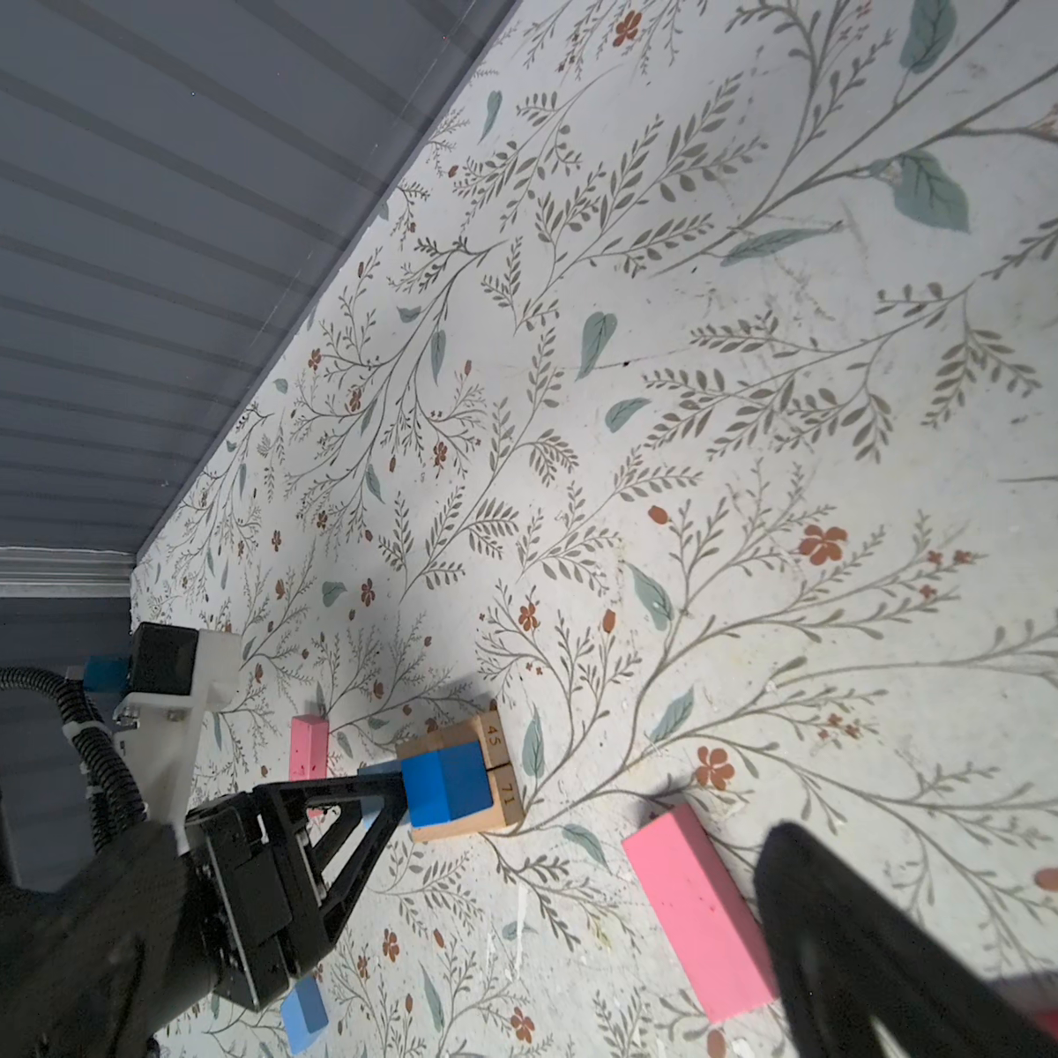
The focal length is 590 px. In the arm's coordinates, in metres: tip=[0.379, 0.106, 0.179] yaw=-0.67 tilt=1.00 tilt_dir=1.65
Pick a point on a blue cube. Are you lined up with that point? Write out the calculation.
Blue cube: at (450, 791)
Going straight down, the gripper lands at: (809, 735)
Gap right in the image ≈ -0.145 m
Gap up in the image ≈ -0.033 m
Image right, in the arm's axes = (cos(yaw), sin(yaw)) = (cos(-0.67), sin(-0.67)) = (0.784, -0.621)
Image up, in the arm's axes = (-sin(yaw), cos(yaw)) = (0.621, 0.784)
Move = gap right × image right + gap up × image up = -0.145 × (0.784, -0.621) + (-0.033) × (0.621, 0.784) = (-0.134, 0.064) m
New position = tip + move = (0.379, 0.106) + (-0.134, 0.064) = (0.245, 0.170) m
Length of the move = √((-0.134)² + 0.064²) = 0.148 m
Lined up (within 0.02 m)? 0.148 ≥ 0.02, so no
